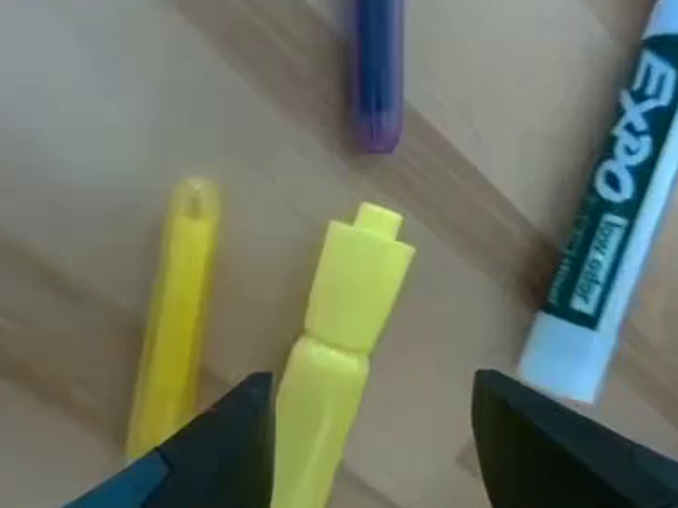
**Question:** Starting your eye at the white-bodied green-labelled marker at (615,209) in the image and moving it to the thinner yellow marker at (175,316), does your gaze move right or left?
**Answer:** left

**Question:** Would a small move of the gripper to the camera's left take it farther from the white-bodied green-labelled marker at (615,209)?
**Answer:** yes

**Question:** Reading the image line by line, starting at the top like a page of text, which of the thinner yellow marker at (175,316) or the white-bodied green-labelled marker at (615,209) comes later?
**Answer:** the thinner yellow marker

